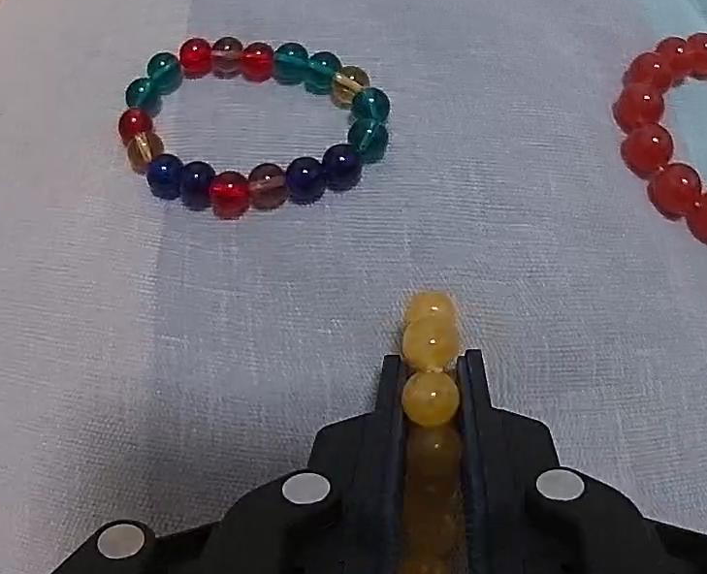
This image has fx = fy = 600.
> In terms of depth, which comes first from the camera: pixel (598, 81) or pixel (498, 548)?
pixel (498, 548)
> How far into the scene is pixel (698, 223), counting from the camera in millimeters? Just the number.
140
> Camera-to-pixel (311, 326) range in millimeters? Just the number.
132
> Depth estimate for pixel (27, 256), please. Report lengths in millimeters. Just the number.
138
